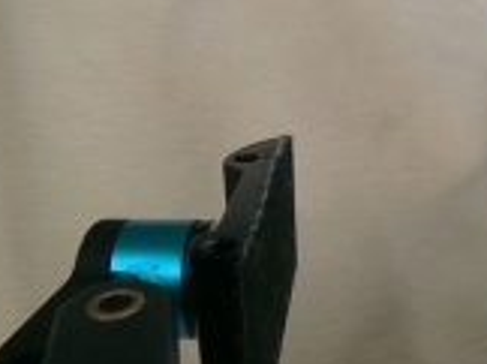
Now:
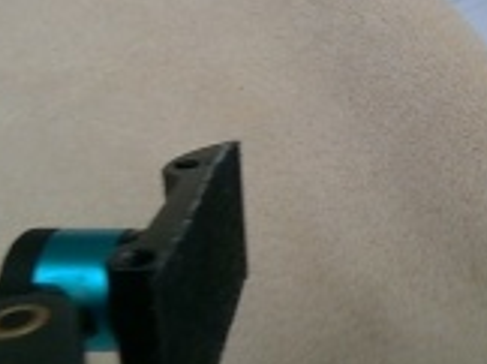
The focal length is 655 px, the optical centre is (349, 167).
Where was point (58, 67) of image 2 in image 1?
[410, 18]
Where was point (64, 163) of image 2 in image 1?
[426, 93]
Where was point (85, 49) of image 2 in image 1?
[430, 5]
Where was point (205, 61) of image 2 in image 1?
out of view
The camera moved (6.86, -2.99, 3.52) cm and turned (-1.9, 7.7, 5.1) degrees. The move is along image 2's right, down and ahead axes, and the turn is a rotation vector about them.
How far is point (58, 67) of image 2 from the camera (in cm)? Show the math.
Same point in image 1: (410, 18)
Lens distortion: small
With the camera's turn undone = (410, 18) rotated by (1.9, -7.7, -5.1) degrees = (307, -6)
Disparity in x = 307 − 58 = 249 px
Pixels from centre = 307 − 349 = -42 px
Depth = (focal length × move right − pixels from centre × move ahead) ÷ disparity = (655 × 6.86 − (-42) × 3.52) ÷ 249 = (4493.3 − (-147.84)) ÷ 249 = 4641.14 ÷ 249 = 18.6 cm
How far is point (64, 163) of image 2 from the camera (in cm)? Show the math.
Same point in image 1: (426, 93)
Lens distortion: small
With the camera's turn undone = (426, 93) rotated by (1.9, -7.7, -5.1) degrees = (330, 69)
Disparity in x = 330 − 64 = 266 px
Pixels from centre = 330 − 349 = -19 px
Depth = (focal length × move right − pixels from centre × move ahead) ÷ disparity = (655 × 6.86 − (-19) × 3.52) ÷ 266 = (4493.3 − (-66.88)) ÷ 266 = 4560.18 ÷ 266 = 17.1 cm
